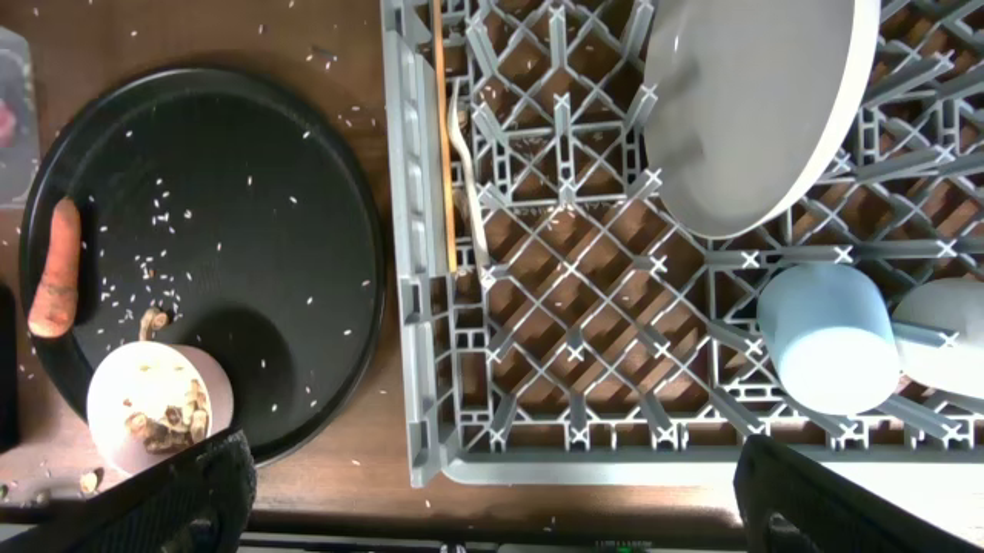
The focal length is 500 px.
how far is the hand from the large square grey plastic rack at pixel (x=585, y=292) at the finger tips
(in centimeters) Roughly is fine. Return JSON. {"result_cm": 32}
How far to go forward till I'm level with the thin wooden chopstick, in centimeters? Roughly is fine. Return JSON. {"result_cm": 33}
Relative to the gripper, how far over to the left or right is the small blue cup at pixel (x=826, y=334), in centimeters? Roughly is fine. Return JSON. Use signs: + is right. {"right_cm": 19}
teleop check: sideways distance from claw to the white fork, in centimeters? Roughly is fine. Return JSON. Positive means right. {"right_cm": -1}
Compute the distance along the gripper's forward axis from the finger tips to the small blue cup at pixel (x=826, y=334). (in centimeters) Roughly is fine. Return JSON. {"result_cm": 17}
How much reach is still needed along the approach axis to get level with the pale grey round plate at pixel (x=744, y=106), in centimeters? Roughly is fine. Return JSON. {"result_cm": 23}
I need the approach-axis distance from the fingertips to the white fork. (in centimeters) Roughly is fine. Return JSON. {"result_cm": 30}
